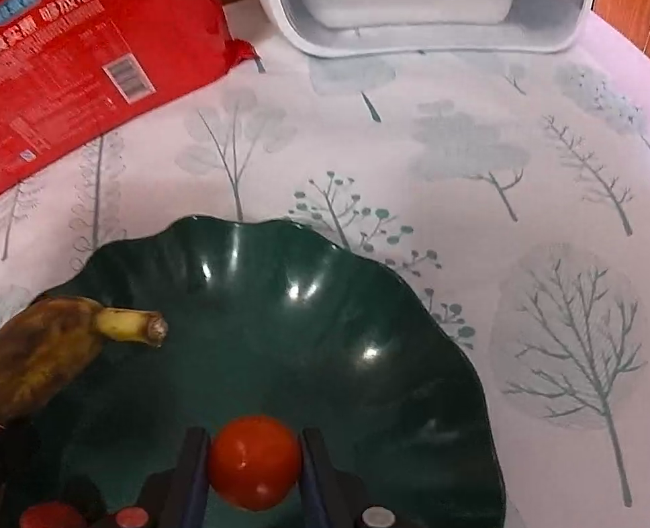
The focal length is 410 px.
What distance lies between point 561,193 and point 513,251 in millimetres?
56

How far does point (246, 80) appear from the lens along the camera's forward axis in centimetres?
27.6

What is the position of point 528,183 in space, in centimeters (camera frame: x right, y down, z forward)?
(11.3, -4.8, 20.5)

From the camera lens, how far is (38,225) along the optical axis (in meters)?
0.23

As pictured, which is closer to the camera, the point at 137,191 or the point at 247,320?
the point at 247,320

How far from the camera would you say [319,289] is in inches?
6.39

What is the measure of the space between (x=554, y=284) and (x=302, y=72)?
21.2 centimetres

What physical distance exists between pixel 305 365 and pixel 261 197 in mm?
99

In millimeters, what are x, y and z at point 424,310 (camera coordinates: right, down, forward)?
(38, 16, 150)

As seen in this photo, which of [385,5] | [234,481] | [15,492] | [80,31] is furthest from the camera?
[385,5]

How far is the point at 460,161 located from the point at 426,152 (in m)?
0.02

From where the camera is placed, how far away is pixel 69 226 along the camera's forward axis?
0.23m

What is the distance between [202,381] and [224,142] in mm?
151

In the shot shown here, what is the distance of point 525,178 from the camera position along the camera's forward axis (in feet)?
0.68

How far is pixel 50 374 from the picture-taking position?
0.404ft

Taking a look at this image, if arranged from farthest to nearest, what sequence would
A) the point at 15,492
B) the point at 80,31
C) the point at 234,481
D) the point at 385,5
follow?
the point at 385,5 > the point at 80,31 > the point at 15,492 > the point at 234,481

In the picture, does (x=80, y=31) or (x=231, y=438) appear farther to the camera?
(x=80, y=31)

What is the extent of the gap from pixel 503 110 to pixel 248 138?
16.3 cm

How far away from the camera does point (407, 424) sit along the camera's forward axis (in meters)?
0.14

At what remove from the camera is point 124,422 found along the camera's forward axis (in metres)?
0.15

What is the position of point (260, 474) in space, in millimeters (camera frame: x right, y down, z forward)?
(-15, 53, 93)

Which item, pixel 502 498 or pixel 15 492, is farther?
pixel 15 492

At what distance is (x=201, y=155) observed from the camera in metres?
0.24
